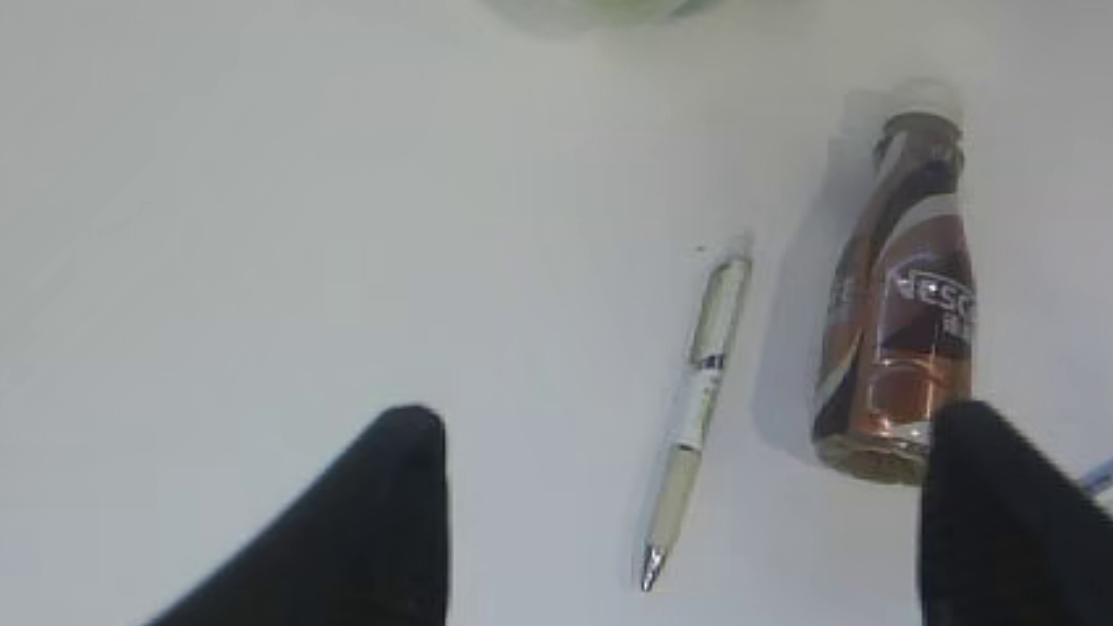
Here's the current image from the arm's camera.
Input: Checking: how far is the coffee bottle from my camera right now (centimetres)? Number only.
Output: 48.5
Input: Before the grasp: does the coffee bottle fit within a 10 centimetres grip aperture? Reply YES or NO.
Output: YES
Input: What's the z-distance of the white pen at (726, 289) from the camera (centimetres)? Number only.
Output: 53.1
